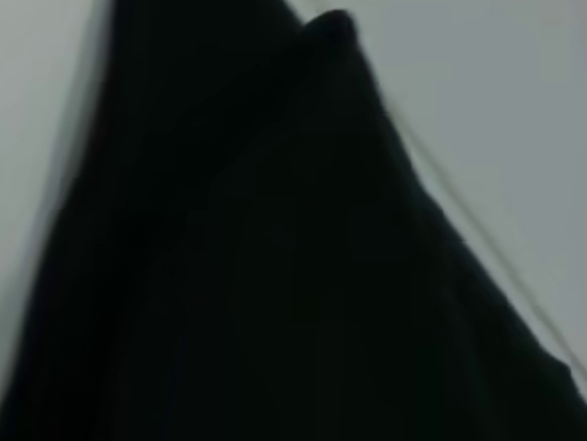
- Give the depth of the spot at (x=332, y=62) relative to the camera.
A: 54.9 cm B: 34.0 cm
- B
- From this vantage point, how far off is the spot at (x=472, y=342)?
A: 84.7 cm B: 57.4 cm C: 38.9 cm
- C
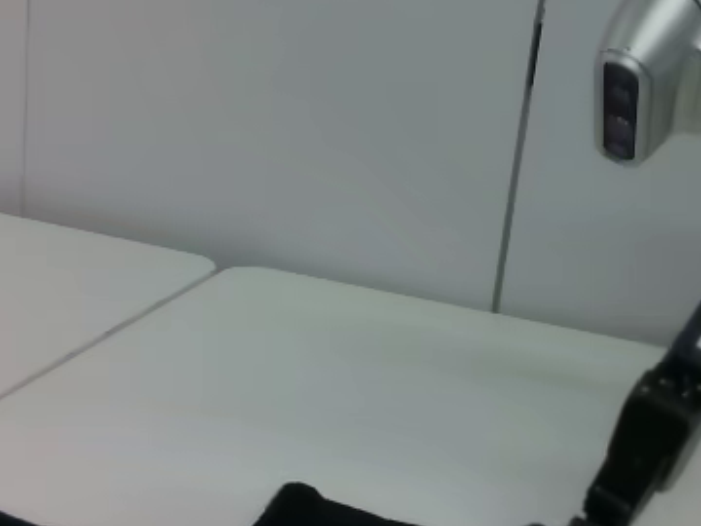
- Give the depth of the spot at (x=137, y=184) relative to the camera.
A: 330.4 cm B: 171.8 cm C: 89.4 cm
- C
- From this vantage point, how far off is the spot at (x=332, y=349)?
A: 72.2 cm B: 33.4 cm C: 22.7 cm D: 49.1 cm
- A
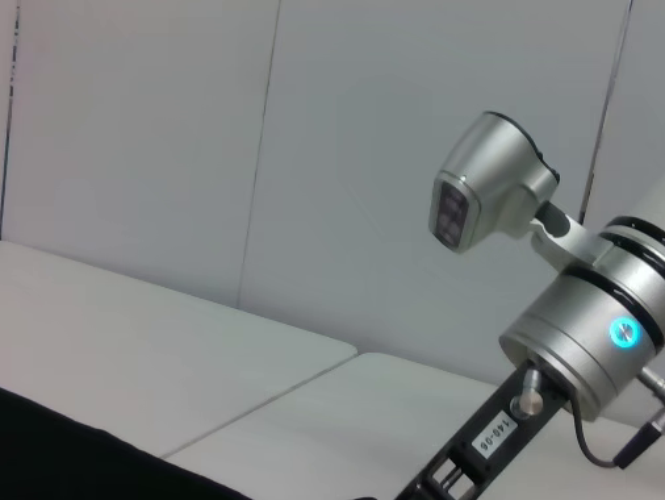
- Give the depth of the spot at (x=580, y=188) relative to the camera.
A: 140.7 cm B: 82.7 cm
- B
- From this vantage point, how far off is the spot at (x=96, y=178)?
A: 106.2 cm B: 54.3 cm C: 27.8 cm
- A
